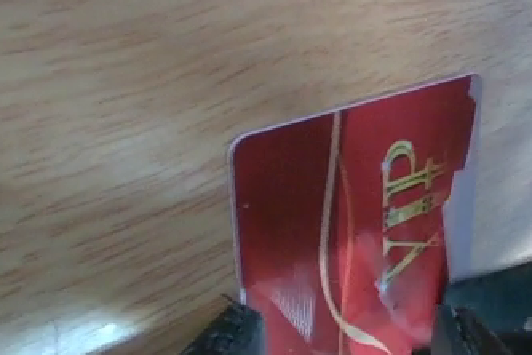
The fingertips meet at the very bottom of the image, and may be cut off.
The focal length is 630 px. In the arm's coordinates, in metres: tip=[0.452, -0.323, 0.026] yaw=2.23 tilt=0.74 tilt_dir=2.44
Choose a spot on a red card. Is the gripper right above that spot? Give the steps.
Red card: pixel (353, 197)
Going straight down, the gripper lands at: (304, 310)
Offset right in the image ≈ 0.010 m
Offset up in the image ≈ 0.018 m
Image right, in the arm's axes = (cos(yaw), sin(yaw)) = (cos(2.23), sin(2.23)) = (-0.612, 0.790)
Image up, in the arm's axes = (-sin(yaw), cos(yaw)) = (-0.790, -0.612)
Move = offset right × image right + offset up × image up = 0.010 × (-0.612, 0.790) + 0.018 × (-0.790, -0.612) = (-0.020, -0.003) m
Target = tip + move = (0.452, -0.323) + (-0.020, -0.003) = (0.432, -0.326) m
Length of the move = √((-0.020)² + (-0.003)²) = 0.02022 m
Lined up (within 0.02 m)? 0.02022 ≥ 0.02, so no
